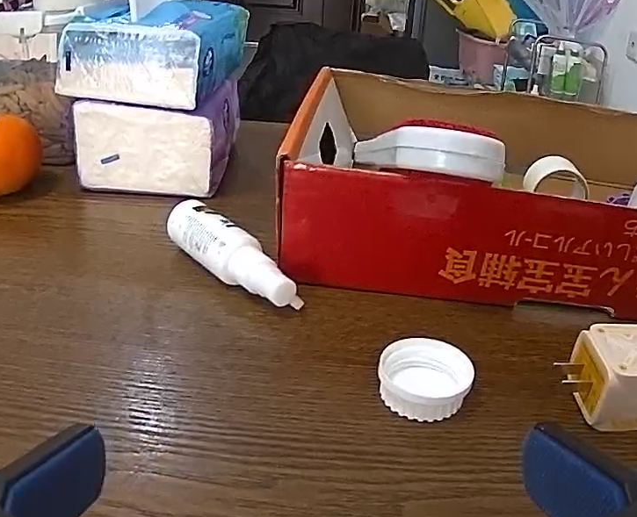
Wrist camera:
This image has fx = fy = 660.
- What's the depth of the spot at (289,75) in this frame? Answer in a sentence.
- The distance from the camera to the spot at (289,75) is 178.1 cm.
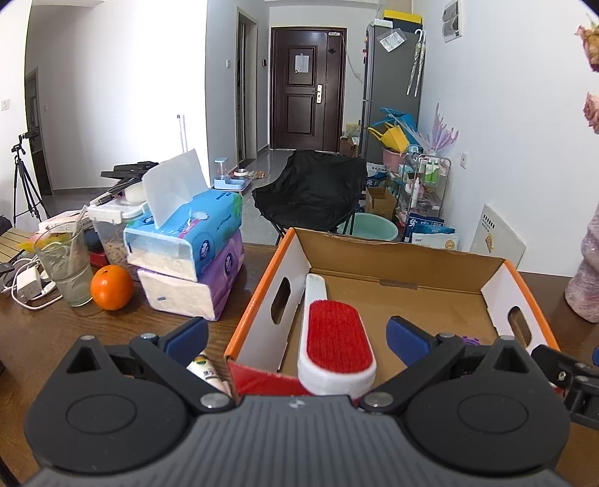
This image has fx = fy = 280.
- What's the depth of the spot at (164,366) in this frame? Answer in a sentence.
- The distance from the camera to the spot at (164,366) is 7.1 cm.
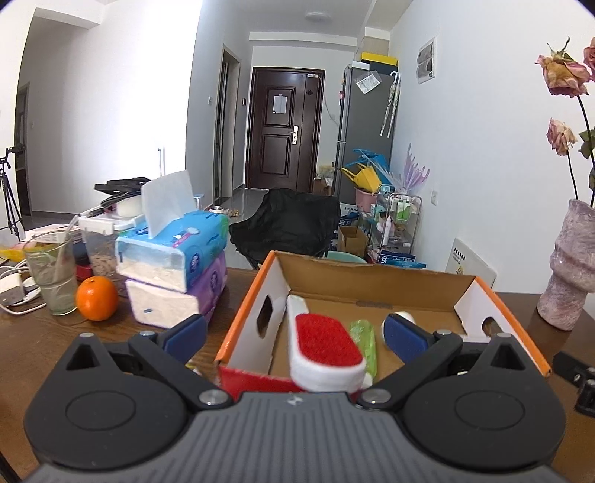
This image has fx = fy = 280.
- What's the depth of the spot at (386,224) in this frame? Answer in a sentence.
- The distance from the camera to the spot at (386,224) is 191.4 cm.
